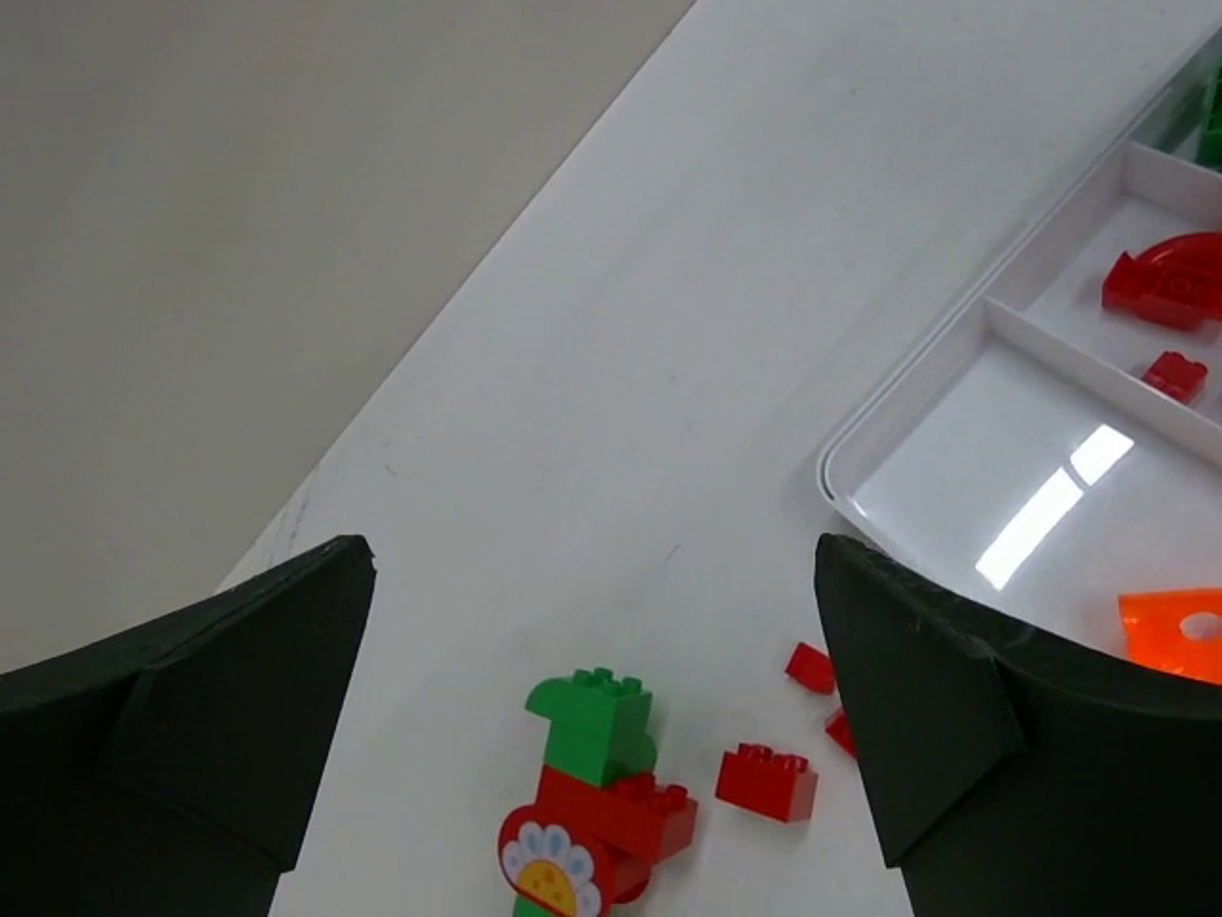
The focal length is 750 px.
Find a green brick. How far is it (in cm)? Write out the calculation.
Position in the image: (600, 705)
Edges: (540, 684), (647, 719)
Size in the image = sqrt((647 - 540)^2 + (719 - 684)^2) = 113 px
True size: about 5.0 cm
Distance = focal length * true size / size in the image = 750 * 5.0 / 113 = 33.2 cm
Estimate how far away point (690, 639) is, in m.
0.36
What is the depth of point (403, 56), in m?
0.41
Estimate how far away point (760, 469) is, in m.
0.37
